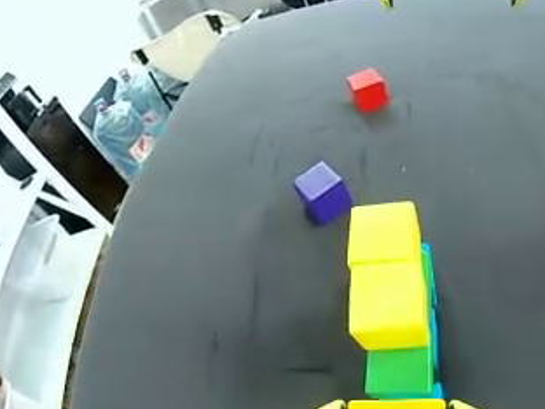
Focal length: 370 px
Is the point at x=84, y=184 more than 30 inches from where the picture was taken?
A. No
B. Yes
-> B.
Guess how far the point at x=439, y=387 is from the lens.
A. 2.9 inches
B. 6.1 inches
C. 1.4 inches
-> B.
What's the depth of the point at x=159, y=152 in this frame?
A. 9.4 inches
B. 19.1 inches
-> B.
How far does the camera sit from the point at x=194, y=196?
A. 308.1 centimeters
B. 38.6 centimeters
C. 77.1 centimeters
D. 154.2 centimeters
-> B.
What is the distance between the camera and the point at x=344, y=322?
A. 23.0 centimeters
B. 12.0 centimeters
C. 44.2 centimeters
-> A.
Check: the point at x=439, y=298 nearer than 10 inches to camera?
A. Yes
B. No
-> A.
